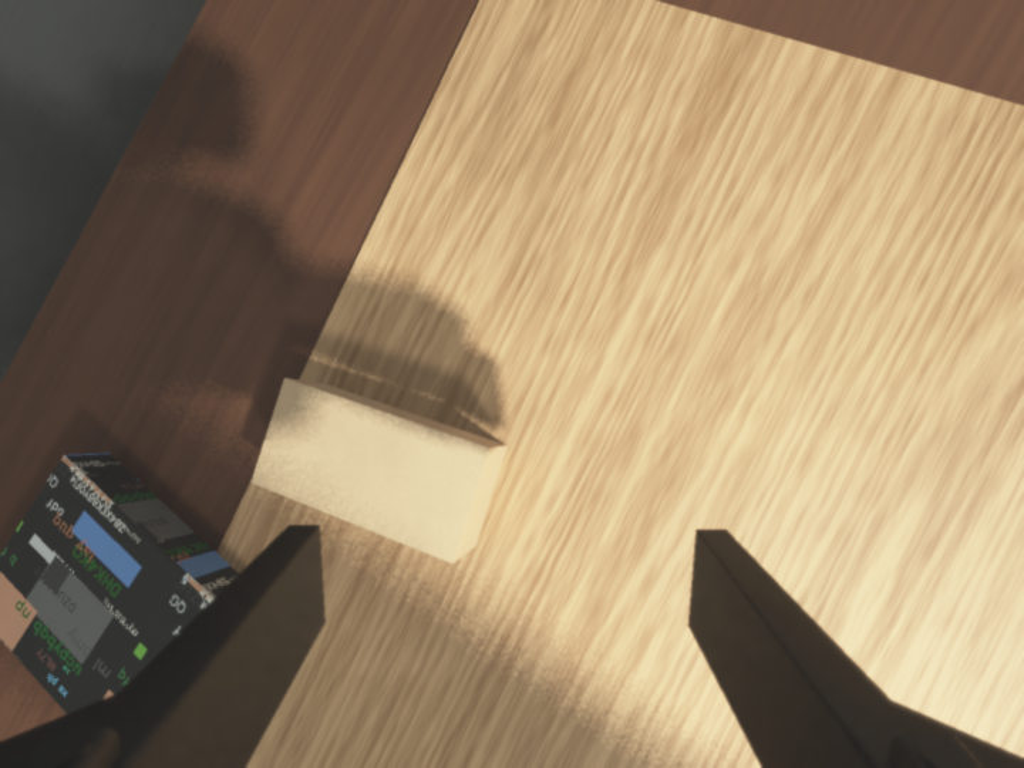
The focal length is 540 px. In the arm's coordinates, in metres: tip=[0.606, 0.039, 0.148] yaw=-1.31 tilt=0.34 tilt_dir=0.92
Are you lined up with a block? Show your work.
Block: at (380, 468)
Spot straight below the gripper: (560, 513)
Gap right in the picture ≈ -0.056 m
Gap up in the picture ≈ 0.016 m
Picture right, in the arm's axes = (cos(yaw), sin(yaw)) = (cos(-1.31), sin(-1.31)) = (0.258, -0.966)
Picture up, in the arm's axes = (-sin(yaw), cos(yaw)) = (0.966, 0.258)
Move = gap right × picture right + gap up × picture up = -0.056 × (0.258, -0.966) + 0.016 × (0.966, 0.258) = (0.001, 0.058) m
Target = tip + move = (0.606, 0.039) + (0.001, 0.058) = (0.607, 0.097) m
Distance to move = √(0.001² + 0.058²) = 0.058 m
Lined up (within 0.02 m)? 0.058 ≥ 0.02, so no
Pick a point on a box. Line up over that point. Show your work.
Box: at (100, 580)
Spot straight below the gripper: (560, 513)
Gap right in the picture ≈ -0.171 m
Gap up in the picture ≈ -0.029 m
Picture right, in the arm's axes = (cos(yaw), sin(yaw)) = (cos(-1.31), sin(-1.31)) = (0.258, -0.966)
Picture up, in the arm's axes = (-sin(yaw), cos(yaw)) = (0.966, 0.258)
Move = gap right × picture right + gap up × picture up = -0.171 × (0.258, -0.966) + (-0.029) × (0.966, 0.258) = (-0.072, 0.158) m
Target = tip + move = (0.606, 0.039) + (-0.072, 0.158) = (0.534, 0.197) m
Distance to move = √((-0.072)² + 0.158²) = 0.174 m
Lined up before the move (within 0.02 m)? 0.174 ≥ 0.02, so no
